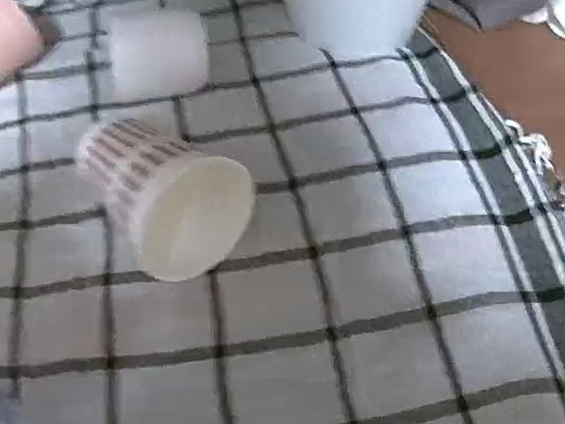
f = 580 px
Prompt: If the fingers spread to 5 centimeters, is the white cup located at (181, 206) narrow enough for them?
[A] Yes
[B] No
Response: [B]

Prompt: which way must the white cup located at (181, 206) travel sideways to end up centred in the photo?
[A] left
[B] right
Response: [B]

